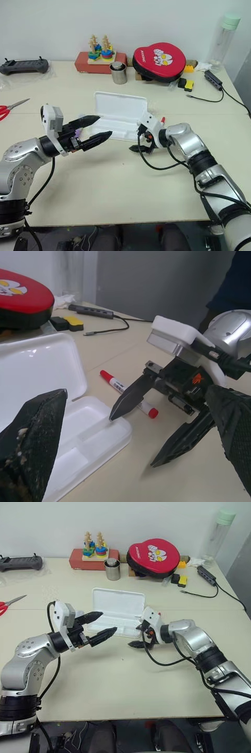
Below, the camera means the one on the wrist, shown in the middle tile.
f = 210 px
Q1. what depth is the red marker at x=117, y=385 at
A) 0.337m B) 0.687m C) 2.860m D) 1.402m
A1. A

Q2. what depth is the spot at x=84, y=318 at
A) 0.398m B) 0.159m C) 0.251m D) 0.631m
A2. D

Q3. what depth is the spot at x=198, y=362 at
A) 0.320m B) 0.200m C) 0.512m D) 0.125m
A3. B

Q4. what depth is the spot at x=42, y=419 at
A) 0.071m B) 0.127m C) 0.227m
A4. A

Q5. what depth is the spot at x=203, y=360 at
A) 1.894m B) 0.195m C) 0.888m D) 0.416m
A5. B

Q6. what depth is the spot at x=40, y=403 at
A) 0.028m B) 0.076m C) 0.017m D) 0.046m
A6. B

